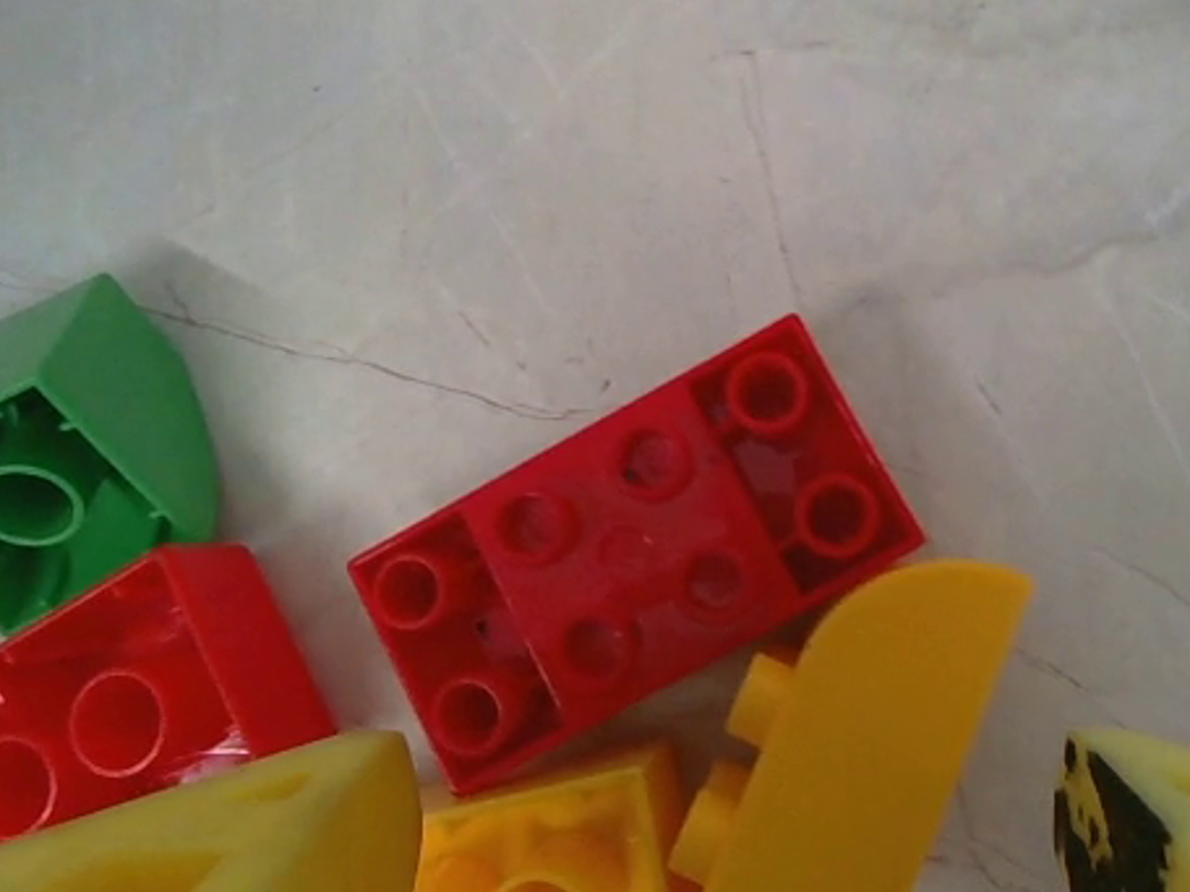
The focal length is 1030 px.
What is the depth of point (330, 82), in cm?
15.5
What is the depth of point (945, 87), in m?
0.14
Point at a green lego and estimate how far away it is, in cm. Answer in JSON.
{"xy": [56, 455], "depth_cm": 13.1}
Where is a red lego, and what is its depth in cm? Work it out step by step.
Location: (726, 502)
Endpoints: (406, 680), (860, 429)
Apparent size = √((860 − 406)² + (680 − 429)²) = 519 px
Physical size ≈ 6.2 cm
Depth = focal length × physical size ÷ apparent size = 1030 × 6.2 ÷ 519 = 12.3 cm
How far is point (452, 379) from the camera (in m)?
0.15
